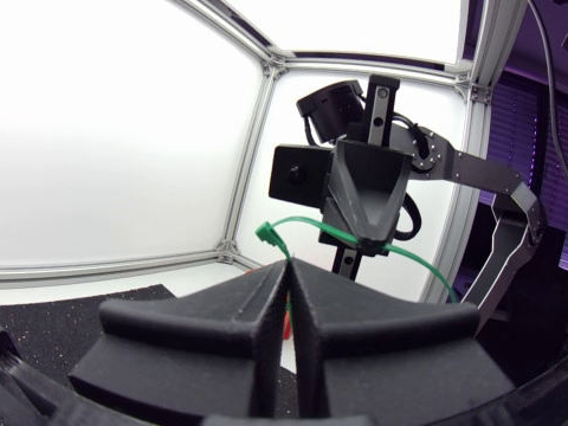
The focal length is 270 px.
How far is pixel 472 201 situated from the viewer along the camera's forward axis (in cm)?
58.9

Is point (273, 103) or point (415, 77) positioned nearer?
point (415, 77)

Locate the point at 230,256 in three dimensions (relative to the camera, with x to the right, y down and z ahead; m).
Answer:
(-0.197, 0.160, 0.966)

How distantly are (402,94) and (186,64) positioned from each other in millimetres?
654

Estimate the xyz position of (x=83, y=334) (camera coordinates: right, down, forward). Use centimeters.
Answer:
(-35.6, 22.5, 34.4)

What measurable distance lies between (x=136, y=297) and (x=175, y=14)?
2.385 feet

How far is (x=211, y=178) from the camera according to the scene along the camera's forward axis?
2.866ft

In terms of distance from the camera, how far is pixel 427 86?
67.4cm

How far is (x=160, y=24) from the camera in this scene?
0.510 meters

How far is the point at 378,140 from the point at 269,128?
83.4 centimetres

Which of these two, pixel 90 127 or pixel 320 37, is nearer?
pixel 90 127

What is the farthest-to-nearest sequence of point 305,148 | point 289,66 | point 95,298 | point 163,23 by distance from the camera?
point 289,66 → point 163,23 → point 95,298 → point 305,148

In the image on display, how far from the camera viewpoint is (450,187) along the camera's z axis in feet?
2.161

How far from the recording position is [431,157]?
0.238m

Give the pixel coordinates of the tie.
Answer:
(309,223)

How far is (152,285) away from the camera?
0.613 m

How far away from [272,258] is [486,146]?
2.554 feet

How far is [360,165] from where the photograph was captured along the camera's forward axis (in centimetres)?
15.3
